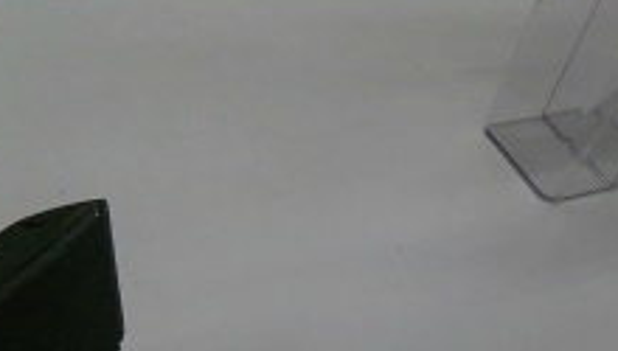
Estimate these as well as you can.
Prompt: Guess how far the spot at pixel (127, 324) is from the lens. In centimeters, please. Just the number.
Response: 20.6

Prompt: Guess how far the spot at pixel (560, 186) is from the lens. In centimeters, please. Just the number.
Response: 28.6

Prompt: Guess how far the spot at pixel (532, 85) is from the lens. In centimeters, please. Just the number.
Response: 28.0

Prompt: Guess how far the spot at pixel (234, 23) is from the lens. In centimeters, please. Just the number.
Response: 35.3

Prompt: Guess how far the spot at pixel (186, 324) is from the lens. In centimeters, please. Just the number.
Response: 20.9

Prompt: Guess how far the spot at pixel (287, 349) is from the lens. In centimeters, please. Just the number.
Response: 20.5

